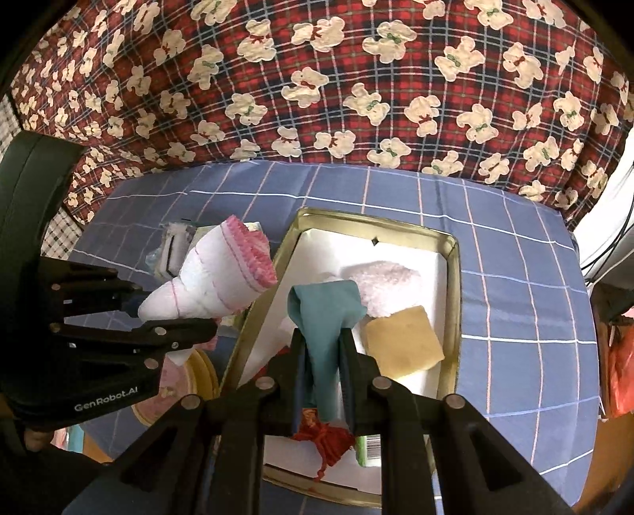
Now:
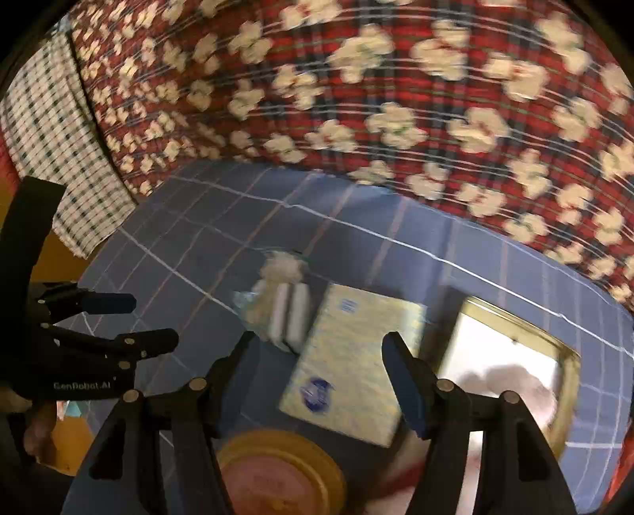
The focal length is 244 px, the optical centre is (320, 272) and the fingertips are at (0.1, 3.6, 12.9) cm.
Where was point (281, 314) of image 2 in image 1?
[166, 256]
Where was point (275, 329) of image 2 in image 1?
[162, 266]
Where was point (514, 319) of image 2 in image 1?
[364, 218]
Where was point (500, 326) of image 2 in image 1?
[353, 230]
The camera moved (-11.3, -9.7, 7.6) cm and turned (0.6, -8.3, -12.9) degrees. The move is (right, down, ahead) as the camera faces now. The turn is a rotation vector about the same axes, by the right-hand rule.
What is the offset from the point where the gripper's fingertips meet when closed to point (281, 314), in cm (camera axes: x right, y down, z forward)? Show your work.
Same point in image 1: (166, 256)
Lens distortion: too large to triangulate
Depth ≈ 22.0 cm
Right of the camera = (x − centre x) × depth ÷ focal length = (281 − 320) × 22.0 ÷ 244 = -3.5 cm
Down from the camera = (y − centre y) × depth ÷ focal length = (314 − 272) × 22.0 ÷ 244 = 3.8 cm
From the fingertips = (right, down, depth) − fingertips = (-3.5, 3.8, 22.0) − (0.1, 3.6, 12.9) = (-3.6, 0.2, 9.1) cm
Between the fingers? no
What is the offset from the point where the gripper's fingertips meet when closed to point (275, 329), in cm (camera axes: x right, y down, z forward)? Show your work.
Same point in image 1: (162, 266)
Lens distortion: too large to triangulate
Depth ≈ 21.4 cm
Right of the camera = (x − centre x) × depth ÷ focal length = (275 − 320) × 21.4 ÷ 244 = -3.9 cm
Down from the camera = (y − centre y) × depth ÷ focal length = (329 − 272) × 21.4 ÷ 244 = 5.0 cm
From the fingertips = (right, down, depth) − fingertips = (-3.9, 5.0, 21.4) − (0.1, 3.6, 12.9) = (-4.0, 1.4, 8.5) cm
Between the fingers? no
